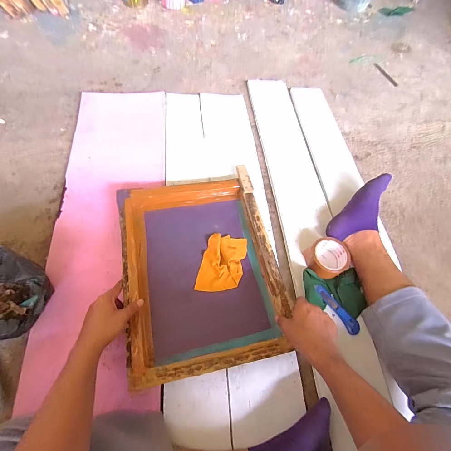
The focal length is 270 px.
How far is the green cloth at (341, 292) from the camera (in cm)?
66.3
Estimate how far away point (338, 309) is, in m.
0.64
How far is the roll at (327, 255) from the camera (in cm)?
68.5
